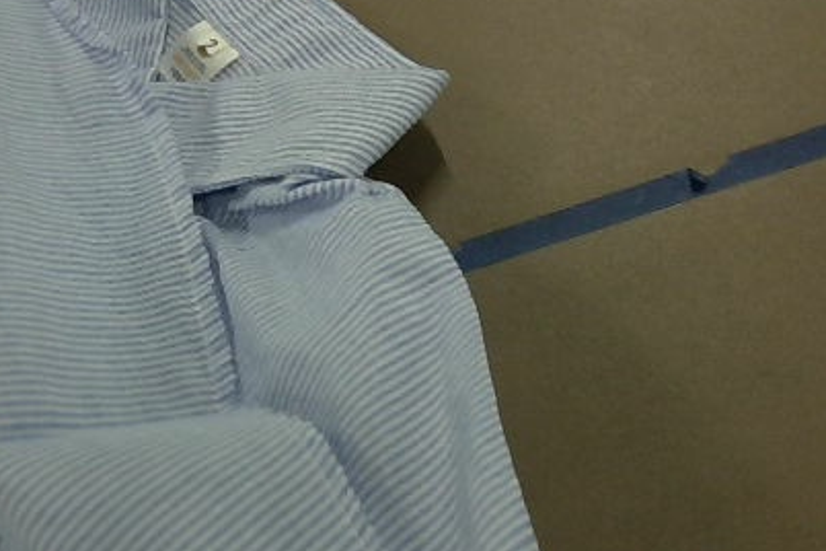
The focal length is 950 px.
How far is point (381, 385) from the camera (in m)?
0.22
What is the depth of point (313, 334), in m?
0.23
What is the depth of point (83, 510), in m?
0.21
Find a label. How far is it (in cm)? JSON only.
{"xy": [202, 52], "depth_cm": 31.5}
